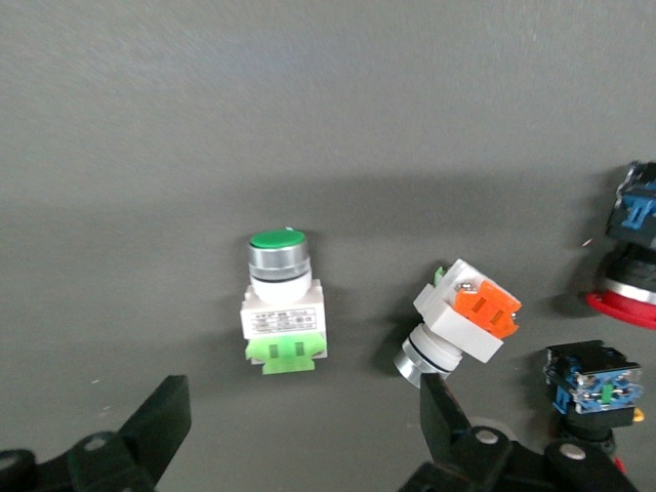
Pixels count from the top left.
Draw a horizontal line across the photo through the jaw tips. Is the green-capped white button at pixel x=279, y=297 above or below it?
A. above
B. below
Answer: A. above
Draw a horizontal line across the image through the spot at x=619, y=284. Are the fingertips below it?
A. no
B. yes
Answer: B. yes
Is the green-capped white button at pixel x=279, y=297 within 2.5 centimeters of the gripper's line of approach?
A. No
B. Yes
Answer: A. No
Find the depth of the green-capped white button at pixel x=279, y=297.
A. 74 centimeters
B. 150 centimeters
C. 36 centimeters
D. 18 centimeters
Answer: D. 18 centimeters
